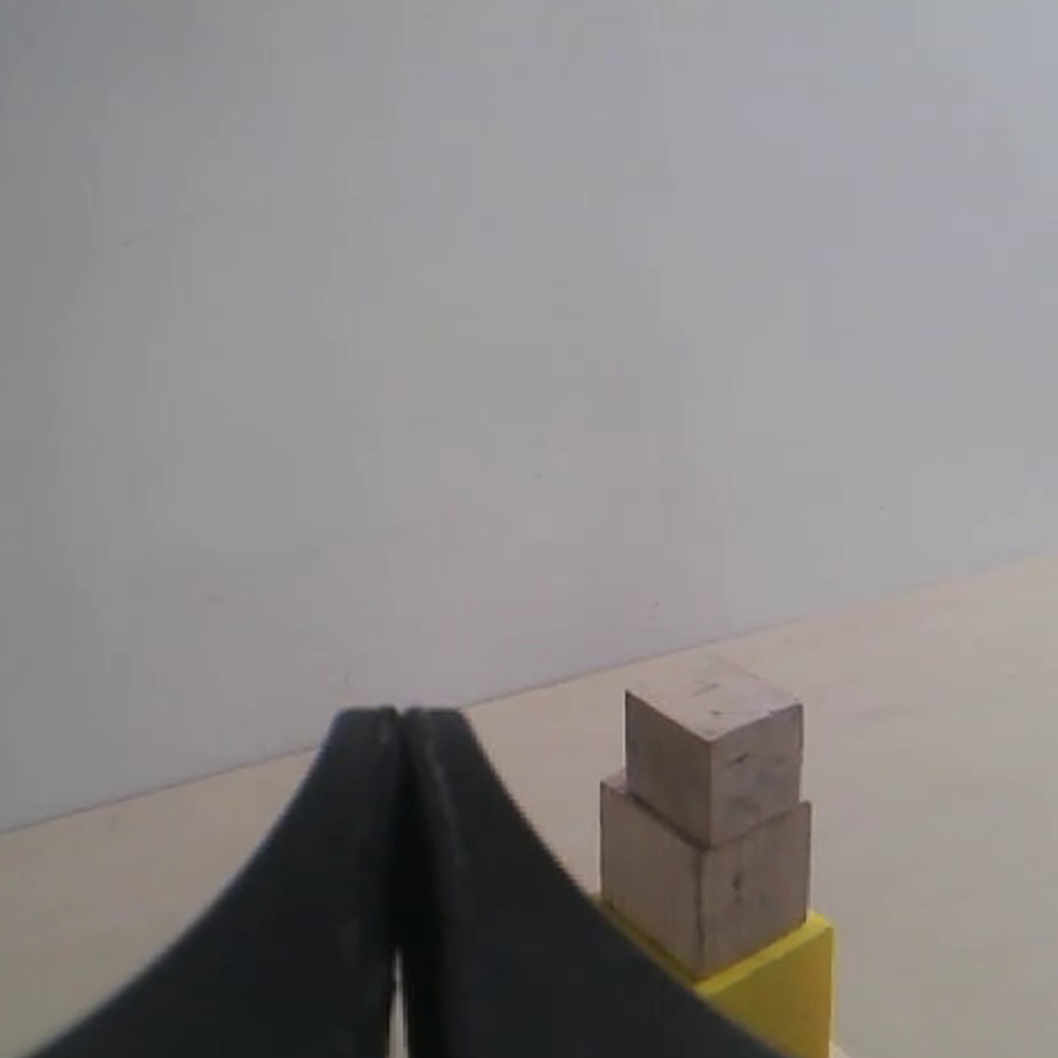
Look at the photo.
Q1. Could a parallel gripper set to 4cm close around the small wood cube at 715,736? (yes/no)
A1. No

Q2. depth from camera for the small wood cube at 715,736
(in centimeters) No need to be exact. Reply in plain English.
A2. Estimated at 34cm.

